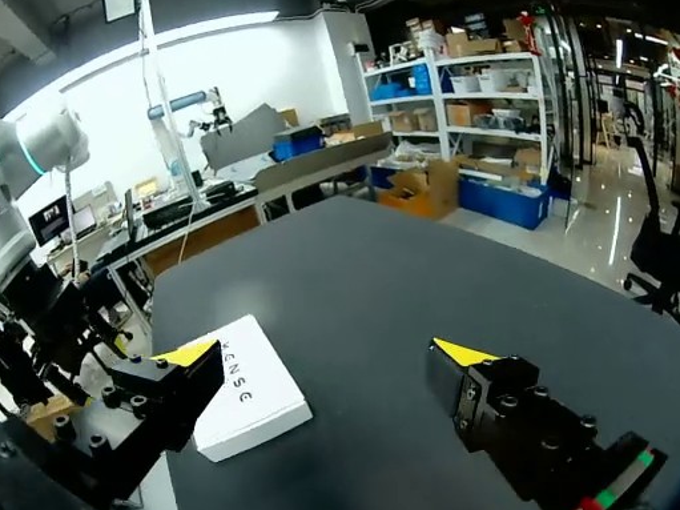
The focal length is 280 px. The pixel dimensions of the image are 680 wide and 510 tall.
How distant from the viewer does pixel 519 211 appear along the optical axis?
6.330ft

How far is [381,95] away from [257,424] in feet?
12.573

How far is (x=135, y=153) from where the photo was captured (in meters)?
2.498

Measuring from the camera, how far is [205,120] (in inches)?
101.17

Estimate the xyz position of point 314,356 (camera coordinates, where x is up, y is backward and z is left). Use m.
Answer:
(-0.144, -0.380, 0.035)

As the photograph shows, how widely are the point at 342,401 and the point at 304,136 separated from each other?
2.318 m

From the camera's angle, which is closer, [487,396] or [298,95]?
[487,396]

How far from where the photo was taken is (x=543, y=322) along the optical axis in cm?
32.4

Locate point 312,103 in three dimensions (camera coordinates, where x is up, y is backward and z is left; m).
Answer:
(2.112, -3.495, 0.374)

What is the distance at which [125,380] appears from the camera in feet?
0.198

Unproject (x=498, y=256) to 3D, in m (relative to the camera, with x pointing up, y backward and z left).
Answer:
(-0.004, -0.490, -0.312)

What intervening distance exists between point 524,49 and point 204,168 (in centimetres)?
349.1

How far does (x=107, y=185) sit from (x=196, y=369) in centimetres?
362.2

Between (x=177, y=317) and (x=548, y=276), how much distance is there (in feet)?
2.400

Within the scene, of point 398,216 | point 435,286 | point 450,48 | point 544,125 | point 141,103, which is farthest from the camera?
point 141,103

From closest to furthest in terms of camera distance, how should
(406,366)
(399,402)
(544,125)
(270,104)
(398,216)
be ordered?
(399,402), (406,366), (398,216), (544,125), (270,104)

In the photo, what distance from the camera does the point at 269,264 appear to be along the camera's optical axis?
0.642m

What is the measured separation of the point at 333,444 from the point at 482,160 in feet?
9.474

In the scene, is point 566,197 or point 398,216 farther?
point 566,197

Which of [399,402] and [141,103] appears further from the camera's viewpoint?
[141,103]

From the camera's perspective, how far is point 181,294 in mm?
590

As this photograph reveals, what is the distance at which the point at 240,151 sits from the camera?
2816 millimetres

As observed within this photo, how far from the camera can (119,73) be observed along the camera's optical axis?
200.1 cm
